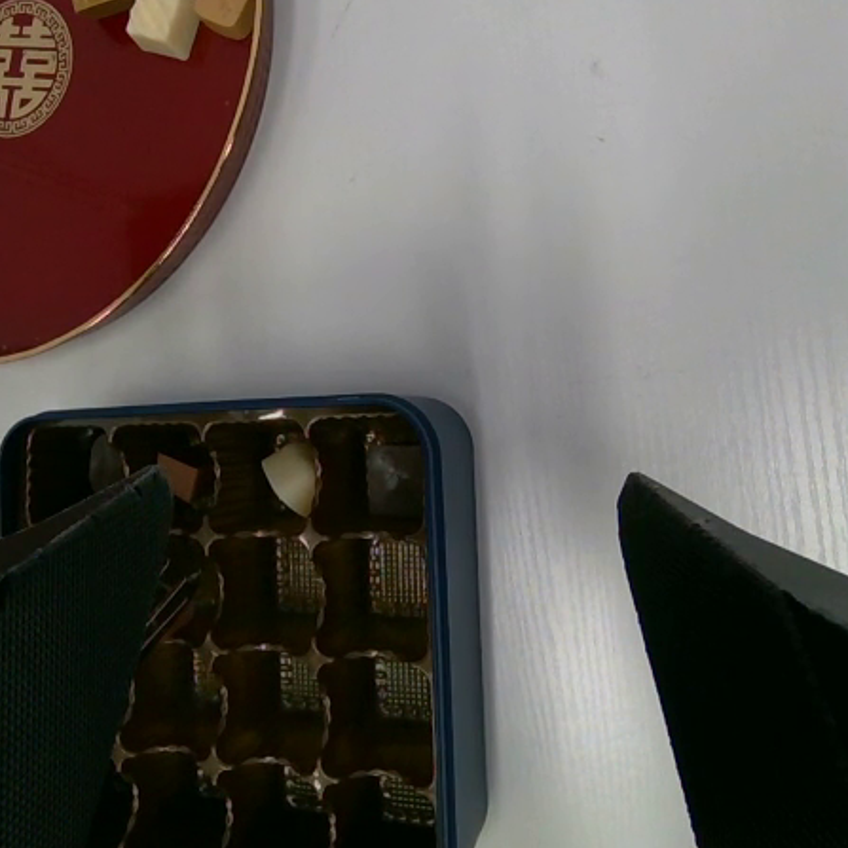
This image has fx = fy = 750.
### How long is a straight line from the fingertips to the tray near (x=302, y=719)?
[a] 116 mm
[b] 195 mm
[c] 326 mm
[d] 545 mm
[b]

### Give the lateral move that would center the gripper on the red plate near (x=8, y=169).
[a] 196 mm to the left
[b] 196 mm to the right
[a]

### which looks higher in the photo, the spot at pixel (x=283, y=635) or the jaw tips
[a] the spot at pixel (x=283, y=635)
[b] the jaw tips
[b]

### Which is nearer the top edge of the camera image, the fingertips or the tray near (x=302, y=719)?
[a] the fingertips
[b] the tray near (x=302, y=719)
[a]

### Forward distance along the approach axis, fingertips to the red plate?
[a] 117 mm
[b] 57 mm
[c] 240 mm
[c]

